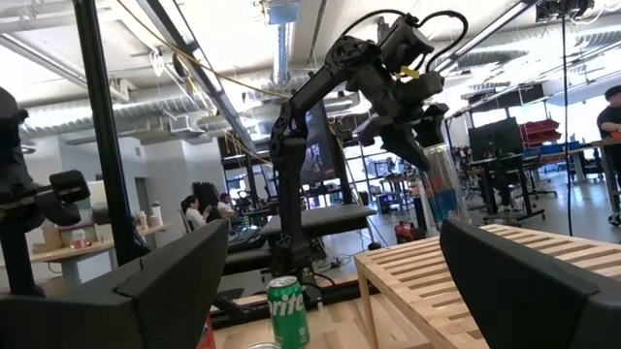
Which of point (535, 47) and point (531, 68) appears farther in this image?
point (531, 68)

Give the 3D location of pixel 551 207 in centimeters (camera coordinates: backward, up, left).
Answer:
(-456.7, -44.0, -355.1)

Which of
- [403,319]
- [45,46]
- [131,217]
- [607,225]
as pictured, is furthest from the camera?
[607,225]

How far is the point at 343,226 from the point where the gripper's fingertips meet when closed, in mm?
1126

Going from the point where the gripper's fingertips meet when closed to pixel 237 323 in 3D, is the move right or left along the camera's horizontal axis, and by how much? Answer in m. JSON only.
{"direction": "left", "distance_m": 0.177}

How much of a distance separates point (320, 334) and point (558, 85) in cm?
661.5

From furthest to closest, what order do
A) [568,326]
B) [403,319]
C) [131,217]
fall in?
[131,217], [403,319], [568,326]

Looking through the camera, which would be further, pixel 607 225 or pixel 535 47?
pixel 535 47

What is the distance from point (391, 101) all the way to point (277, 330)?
444mm

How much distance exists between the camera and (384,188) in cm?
528.9

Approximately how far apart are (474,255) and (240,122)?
201.38 inches

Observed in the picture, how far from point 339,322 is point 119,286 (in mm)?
656

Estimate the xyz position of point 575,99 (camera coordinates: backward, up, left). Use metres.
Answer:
(-5.065, 1.272, -4.332)

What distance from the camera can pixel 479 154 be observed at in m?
4.348

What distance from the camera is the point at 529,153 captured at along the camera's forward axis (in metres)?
4.825

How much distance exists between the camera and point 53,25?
2.677 metres

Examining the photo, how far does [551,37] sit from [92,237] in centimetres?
624.4

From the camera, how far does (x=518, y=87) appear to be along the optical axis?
5.402m

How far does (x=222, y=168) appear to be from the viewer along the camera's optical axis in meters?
5.367

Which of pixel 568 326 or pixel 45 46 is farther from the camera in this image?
pixel 45 46

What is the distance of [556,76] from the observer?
5.375 m

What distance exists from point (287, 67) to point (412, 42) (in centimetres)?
372.5

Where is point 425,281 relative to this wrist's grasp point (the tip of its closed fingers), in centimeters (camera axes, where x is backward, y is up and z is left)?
(-23.5, -9.5, -11.7)

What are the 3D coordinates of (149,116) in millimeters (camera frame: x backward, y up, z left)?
(-4638, 901, 2339)

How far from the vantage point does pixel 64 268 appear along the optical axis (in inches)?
85.80

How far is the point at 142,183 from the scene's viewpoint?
5.168 m

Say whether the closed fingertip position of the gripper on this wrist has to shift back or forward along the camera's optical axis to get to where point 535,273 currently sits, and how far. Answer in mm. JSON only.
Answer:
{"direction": "back", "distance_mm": 41}
